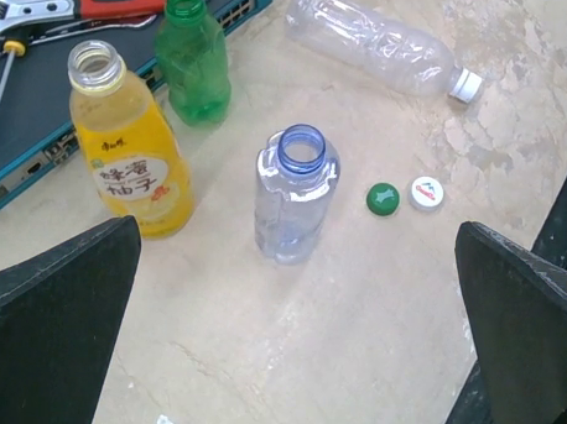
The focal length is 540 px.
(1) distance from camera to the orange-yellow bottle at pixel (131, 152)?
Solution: about 35.4 cm
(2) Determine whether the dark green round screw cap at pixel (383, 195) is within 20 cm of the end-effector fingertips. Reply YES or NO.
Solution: NO
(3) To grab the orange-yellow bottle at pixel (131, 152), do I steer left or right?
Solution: left
